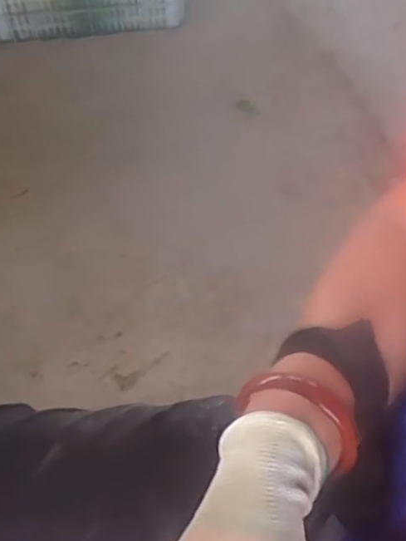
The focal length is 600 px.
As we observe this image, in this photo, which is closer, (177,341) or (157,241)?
(177,341)

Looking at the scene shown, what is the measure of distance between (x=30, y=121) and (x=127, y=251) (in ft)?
1.490

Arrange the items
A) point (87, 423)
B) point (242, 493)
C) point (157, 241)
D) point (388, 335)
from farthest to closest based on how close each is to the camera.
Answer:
point (157, 241)
point (87, 423)
point (388, 335)
point (242, 493)

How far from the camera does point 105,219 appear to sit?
1151mm

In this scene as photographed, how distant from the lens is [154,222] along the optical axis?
1173 millimetres

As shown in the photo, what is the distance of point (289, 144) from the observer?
1291 mm

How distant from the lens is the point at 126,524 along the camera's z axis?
40.2 cm

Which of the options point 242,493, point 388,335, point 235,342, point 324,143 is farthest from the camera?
point 324,143

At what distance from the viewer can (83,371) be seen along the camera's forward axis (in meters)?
0.983

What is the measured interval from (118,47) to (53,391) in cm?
82.4

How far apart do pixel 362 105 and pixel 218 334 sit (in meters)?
0.670

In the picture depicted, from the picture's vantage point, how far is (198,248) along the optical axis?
1150 millimetres

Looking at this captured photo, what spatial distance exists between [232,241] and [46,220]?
34.9cm

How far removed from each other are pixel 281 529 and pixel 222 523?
24mm

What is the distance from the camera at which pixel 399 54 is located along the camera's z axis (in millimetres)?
1446

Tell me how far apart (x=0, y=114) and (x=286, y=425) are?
1.249 metres

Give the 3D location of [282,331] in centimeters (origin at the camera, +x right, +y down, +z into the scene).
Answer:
(13.7, 10.5, 103.2)

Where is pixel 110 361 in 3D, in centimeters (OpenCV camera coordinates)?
(-14.9, 14.6, 99.9)

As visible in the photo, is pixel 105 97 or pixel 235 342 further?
pixel 105 97

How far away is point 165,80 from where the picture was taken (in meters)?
1.428

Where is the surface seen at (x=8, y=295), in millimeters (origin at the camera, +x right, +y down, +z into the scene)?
(-332, 42, 1065)

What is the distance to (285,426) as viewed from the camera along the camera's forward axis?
279 mm

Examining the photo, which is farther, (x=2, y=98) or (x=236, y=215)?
(x=2, y=98)
